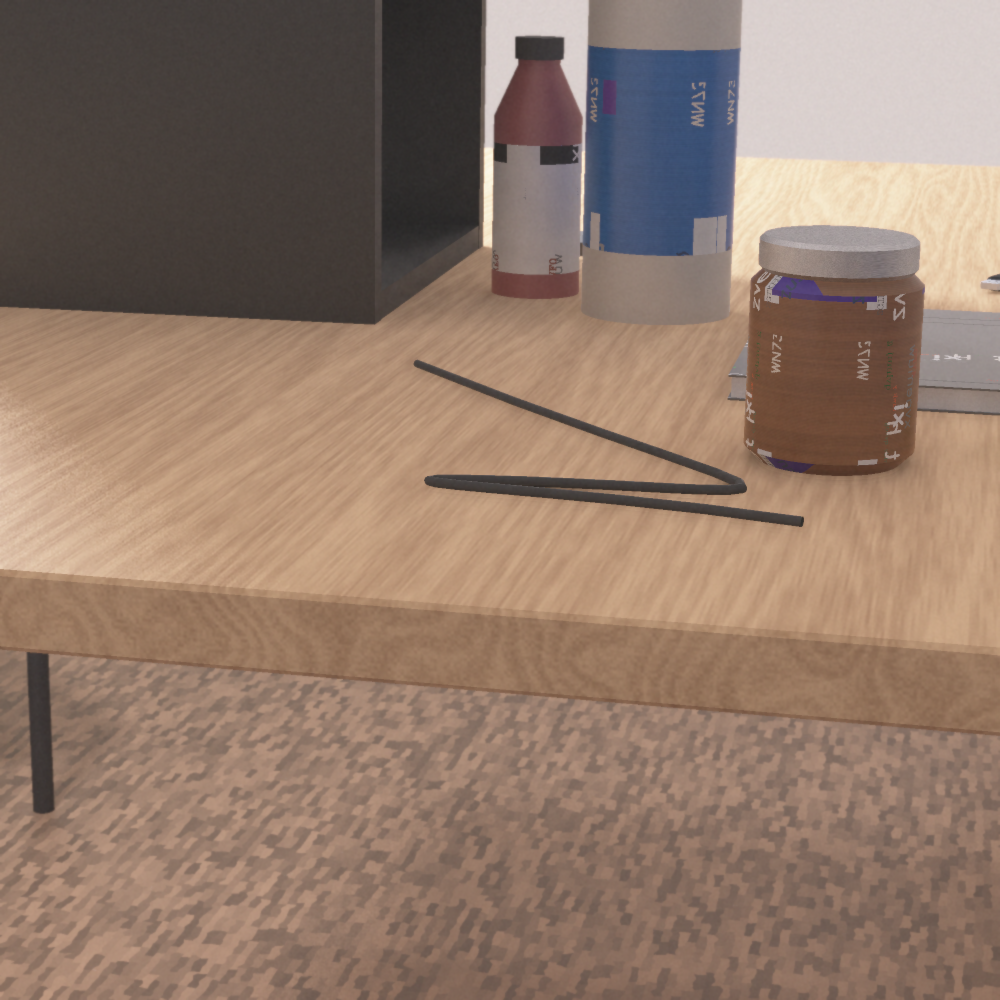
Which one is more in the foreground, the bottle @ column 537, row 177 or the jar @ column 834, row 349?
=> jar
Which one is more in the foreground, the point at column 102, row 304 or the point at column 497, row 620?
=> point at column 497, row 620
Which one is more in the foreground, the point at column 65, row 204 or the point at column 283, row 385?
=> point at column 283, row 385
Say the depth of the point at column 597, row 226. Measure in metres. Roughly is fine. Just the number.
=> 1.3
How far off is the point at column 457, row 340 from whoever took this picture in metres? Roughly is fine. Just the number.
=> 1.2
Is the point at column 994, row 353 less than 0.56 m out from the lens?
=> No.
